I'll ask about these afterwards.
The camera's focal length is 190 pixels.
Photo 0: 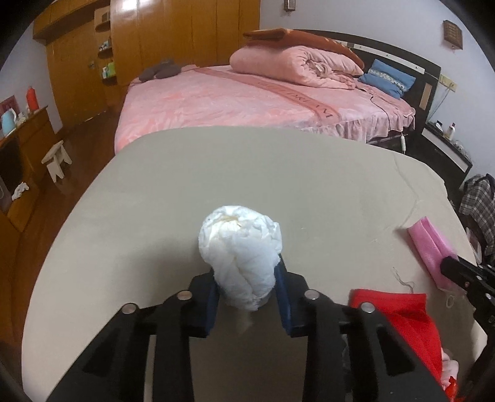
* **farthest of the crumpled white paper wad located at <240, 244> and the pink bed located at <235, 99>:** The pink bed.
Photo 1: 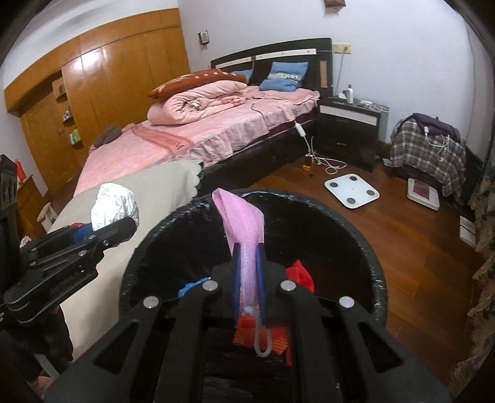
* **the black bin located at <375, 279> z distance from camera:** 17.2 centimeters.
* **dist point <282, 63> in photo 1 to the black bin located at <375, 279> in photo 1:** 192.0 centimeters.
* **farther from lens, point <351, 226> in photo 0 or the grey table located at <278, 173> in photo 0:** The grey table located at <278, 173> in photo 0.
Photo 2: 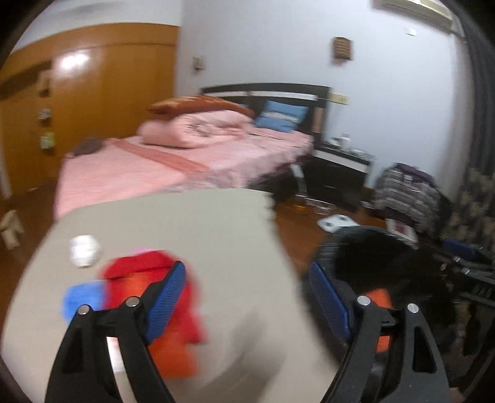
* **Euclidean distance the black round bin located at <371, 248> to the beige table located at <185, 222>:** 39.5 centimeters.
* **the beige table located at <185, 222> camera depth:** 36.5 centimeters.
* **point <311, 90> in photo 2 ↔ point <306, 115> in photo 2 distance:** 27.2 centimeters.
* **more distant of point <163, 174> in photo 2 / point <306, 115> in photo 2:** Point <306, 115> in photo 2.
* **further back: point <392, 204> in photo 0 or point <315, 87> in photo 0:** Point <315, 87> in photo 0.
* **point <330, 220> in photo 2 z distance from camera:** 128.5 centimeters.
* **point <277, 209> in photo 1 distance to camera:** 31.4 centimeters.
